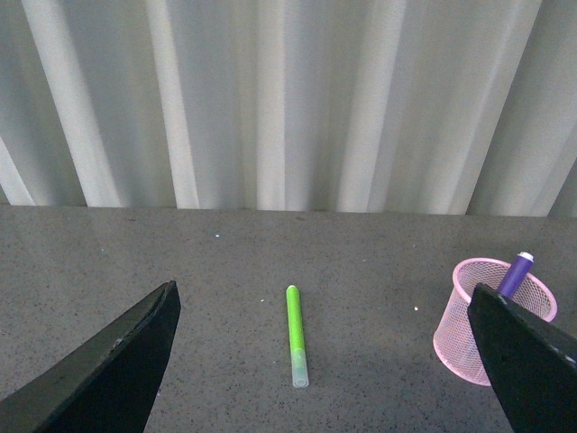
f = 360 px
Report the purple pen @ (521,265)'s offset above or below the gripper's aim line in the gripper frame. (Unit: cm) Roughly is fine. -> 15 down
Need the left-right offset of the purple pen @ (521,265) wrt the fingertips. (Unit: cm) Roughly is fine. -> 22 to the right
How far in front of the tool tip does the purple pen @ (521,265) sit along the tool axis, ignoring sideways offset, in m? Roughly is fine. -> 0.21
